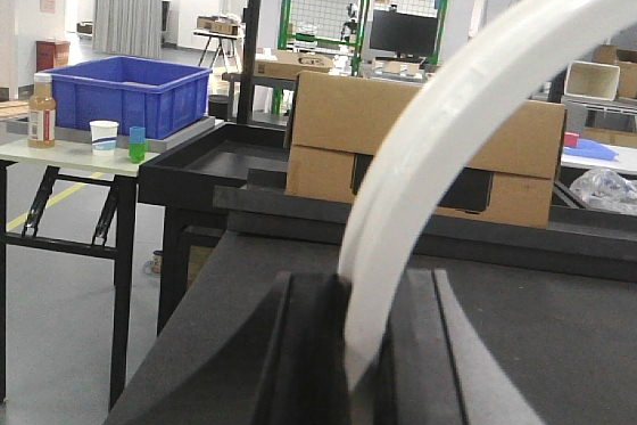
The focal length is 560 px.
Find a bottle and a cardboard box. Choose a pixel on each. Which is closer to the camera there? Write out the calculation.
Bottle: at (41, 104), depth ~ 147.1 cm
Cardboard box: at (345, 115), depth ~ 100.2 cm
Comparison: 100.2 < 147.1
Answer: cardboard box
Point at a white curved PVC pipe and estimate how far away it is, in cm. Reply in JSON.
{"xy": [557, 24], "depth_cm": 8.1}
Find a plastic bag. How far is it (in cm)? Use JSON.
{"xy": [600, 187], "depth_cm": 182.1}
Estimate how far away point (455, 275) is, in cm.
93.4
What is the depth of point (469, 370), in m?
0.078
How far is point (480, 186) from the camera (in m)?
1.038
